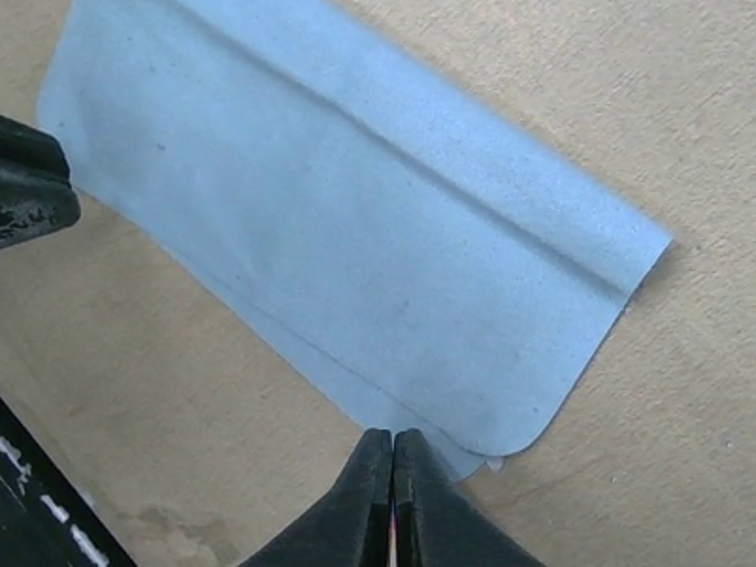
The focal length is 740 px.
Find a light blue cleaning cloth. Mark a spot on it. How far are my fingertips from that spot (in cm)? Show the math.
Where the fingertips would meet: at (393, 444), depth ≈ 15.0 cm
Light blue cleaning cloth: at (430, 262), depth ≈ 14.9 cm
Ahead = object depth - fingertip depth = 14.9 - 15.0 = -0.1 cm
Right of the fingertips ≈ 0.8 cm
Down from the fingertips ≈ -3.7 cm
Straight-line distance = √(ahead² + right² + down²) = √((-0.1)² + 0.8² + (-3.7)²) = 3.8 cm
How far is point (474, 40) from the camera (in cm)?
13.9
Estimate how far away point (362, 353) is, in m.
0.159
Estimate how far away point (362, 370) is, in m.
0.160
